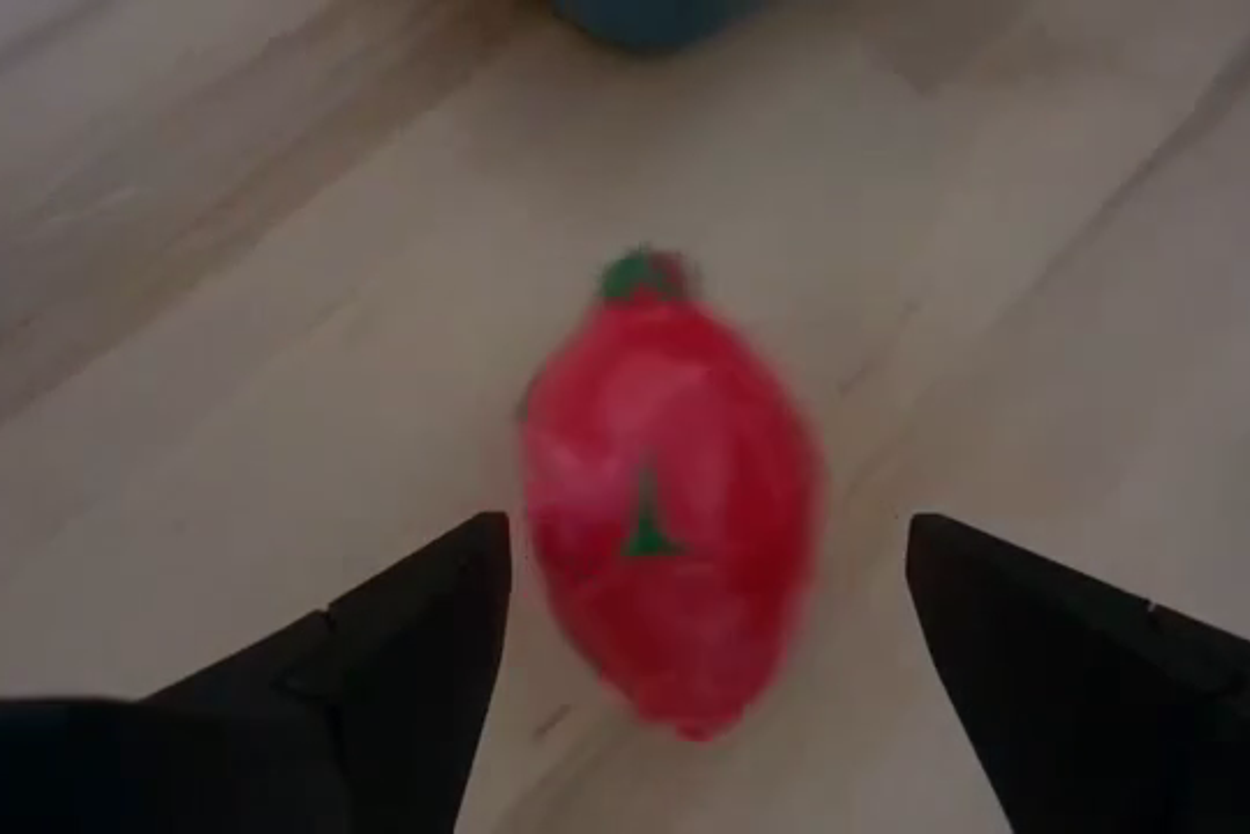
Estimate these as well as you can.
What does the red toy strawberry at pixel <667, 450> measure across? Report lengths in centimeters. Roughly is fine.
=> Maybe 5 cm.
